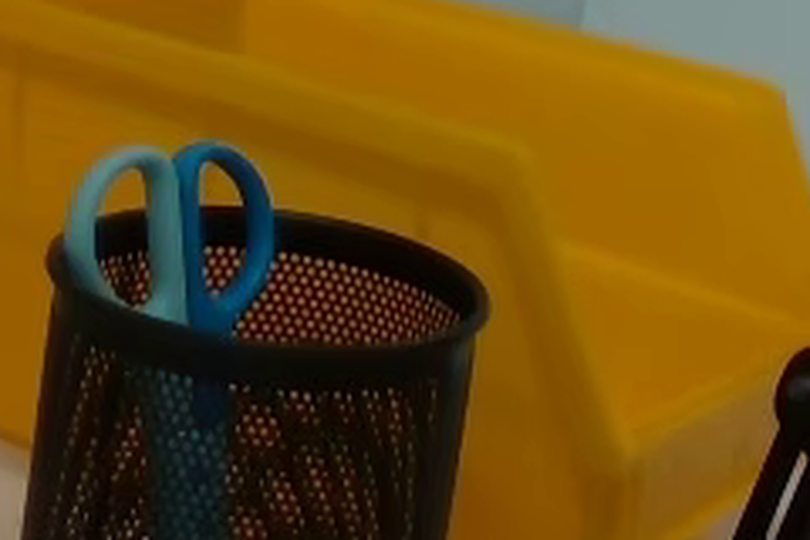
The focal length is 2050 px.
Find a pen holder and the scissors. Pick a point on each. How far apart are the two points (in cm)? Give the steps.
Pen holder: at (241, 521), depth ≈ 35.7 cm
Scissors: at (173, 244), depth ≈ 39.0 cm
Difference in the image plane ≈ 4.8 cm
Depth difference = 39.0 - 35.7 = 3.3 cm
Straight-line distance = √(difference in the image plane² + depth difference²) = √(4.8² + 3.3²) = 5.8 cm
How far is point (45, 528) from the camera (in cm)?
37.3
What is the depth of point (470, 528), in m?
0.466
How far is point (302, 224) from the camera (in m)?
0.426
